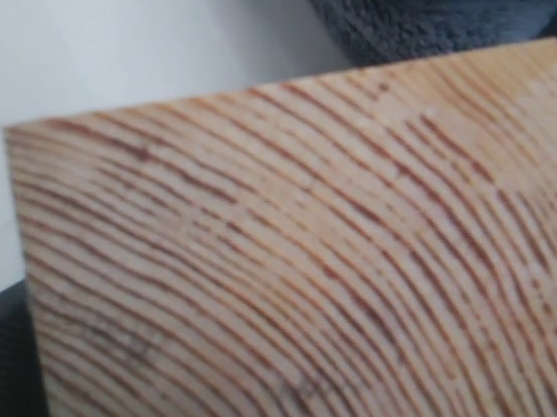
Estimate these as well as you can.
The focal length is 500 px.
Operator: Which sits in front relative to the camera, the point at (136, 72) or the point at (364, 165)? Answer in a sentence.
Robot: The point at (364, 165) sits closer.
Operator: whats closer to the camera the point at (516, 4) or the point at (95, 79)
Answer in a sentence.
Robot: That would be the point at (516, 4).
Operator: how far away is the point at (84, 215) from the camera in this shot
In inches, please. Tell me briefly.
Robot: 2.6 in from the camera.
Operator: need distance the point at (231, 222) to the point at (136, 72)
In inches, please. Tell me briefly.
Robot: Close to 3.7 in.
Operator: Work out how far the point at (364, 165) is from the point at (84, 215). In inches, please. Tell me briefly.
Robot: Somewhere around 1.5 in.
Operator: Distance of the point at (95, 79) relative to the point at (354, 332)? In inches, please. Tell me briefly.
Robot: Roughly 4.4 in in a straight line.
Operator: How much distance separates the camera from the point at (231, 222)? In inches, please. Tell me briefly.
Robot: Roughly 2.7 in from the viewpoint.
